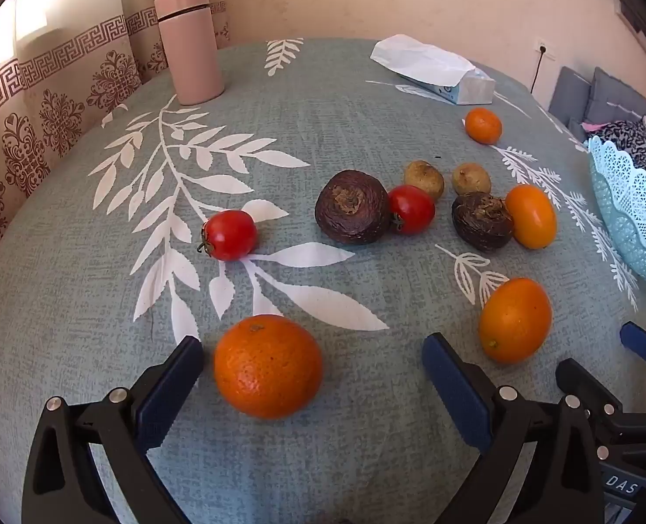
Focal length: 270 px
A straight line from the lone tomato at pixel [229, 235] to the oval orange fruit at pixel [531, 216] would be 173 millimetres long.
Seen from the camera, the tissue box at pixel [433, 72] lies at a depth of 240 millimetres.
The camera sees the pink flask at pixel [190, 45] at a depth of 203 millimetres.
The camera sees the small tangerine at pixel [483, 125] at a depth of 197 millimetres.
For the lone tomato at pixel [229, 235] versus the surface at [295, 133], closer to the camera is the lone tomato at pixel [229, 235].
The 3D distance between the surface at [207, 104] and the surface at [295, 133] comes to 137 millimetres.
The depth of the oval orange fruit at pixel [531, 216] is 127 millimetres.
